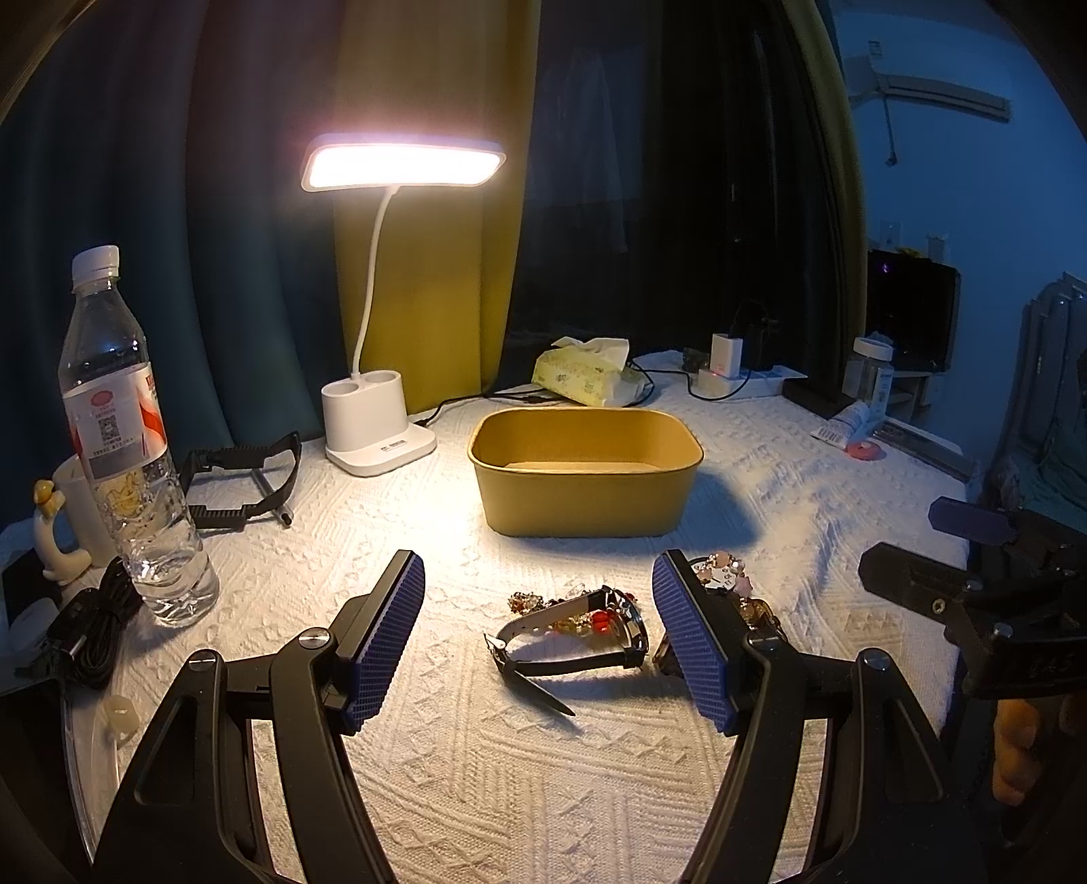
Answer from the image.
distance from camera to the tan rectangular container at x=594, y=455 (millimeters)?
371 mm

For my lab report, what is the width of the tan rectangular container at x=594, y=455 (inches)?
5.6 in

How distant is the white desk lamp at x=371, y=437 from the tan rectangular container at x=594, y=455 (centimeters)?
22.0 cm

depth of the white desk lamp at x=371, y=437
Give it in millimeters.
398 mm

